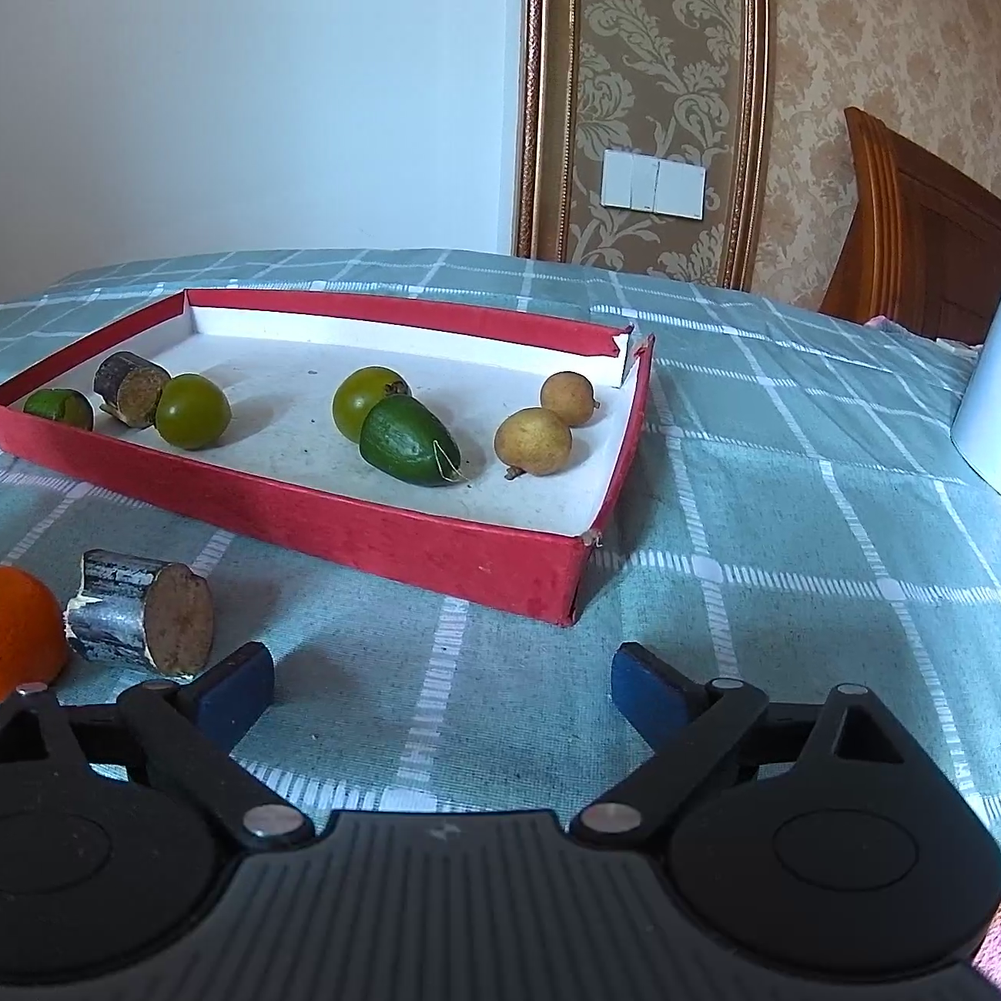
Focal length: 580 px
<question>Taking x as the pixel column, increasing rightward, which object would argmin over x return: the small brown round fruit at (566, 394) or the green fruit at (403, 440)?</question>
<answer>The green fruit</answer>
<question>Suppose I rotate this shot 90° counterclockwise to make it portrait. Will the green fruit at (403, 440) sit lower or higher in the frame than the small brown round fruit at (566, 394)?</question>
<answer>Lower</answer>
